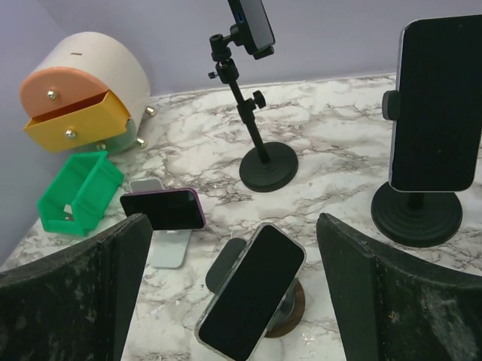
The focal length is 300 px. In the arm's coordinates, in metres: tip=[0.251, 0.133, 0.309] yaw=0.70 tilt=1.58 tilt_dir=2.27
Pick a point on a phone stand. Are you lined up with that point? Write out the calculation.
Phone stand: pixel (287, 319)
Where the gripper would land if lowered vertically: (320, 347)
Error right in the image ≈ -0.035 m
Error up in the image ≈ 0.033 m
Image right, in the arm's axes = (cos(yaw), sin(yaw)) = (cos(0.70), sin(0.70)) = (0.765, 0.644)
Image up, in the arm's axes = (-sin(yaw), cos(yaw)) = (-0.644, 0.765)
Move = error right × image right + error up × image up = -0.035 × (0.765, 0.644) + 0.033 × (-0.644, 0.765) = (-0.048, 0.003) m
Target = tip + move = (0.251, 0.133) + (-0.048, 0.003) = (0.203, 0.136) m
Distance to move = √((-0.048)² + 0.003²) = 0.048 m
Lined up (within 0.02 m)? 0.048 ≥ 0.02, so no
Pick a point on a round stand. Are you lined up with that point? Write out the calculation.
Round stand: pixel (416, 219)
Where the gripper would land if lowered vertically: (320, 347)
Error right in the image ≈ 0.156 m
Error up in the image ≈ 0.138 m
Image right, in the arm's axes = (cos(yaw), sin(yaw)) = (cos(0.70), sin(0.70)) = (0.765, 0.644)
Image up, in the arm's axes = (-sin(yaw), cos(yaw)) = (-0.644, 0.765)
Move = error right × image right + error up × image up = 0.156 × (0.765, 0.644) + 0.138 × (-0.644, 0.765) = (0.030, 0.206) m
Target = tip + move = (0.251, 0.133) + (0.030, 0.206) = (0.281, 0.339) m
Distance to move = √(0.030² + 0.206²) = 0.208 m
Lined up (within 0.02 m)? 0.208 ≥ 0.02, so no
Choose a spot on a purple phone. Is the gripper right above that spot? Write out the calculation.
Purple phone: pixel (171, 210)
Where the gripper would land if lowered vertically: (320, 347)
Error right in the image ≈ -0.187 m
Error up in the image ≈ 0.192 m
Image right, in the arm's axes = (cos(yaw), sin(yaw)) = (cos(0.70), sin(0.70)) = (0.765, 0.644)
Image up, in the arm's axes = (-sin(yaw), cos(yaw)) = (-0.644, 0.765)
Move = error right × image right + error up × image up = -0.187 × (0.765, 0.644) + 0.192 × (-0.644, 0.765) = (-0.267, 0.026) m
Target = tip + move = (0.251, 0.133) + (-0.267, 0.026) = (-0.016, 0.159) m
Distance to move = √((-0.267)² + 0.026²) = 0.268 m
Lined up (within 0.02 m)? 0.268 ≥ 0.02, so no
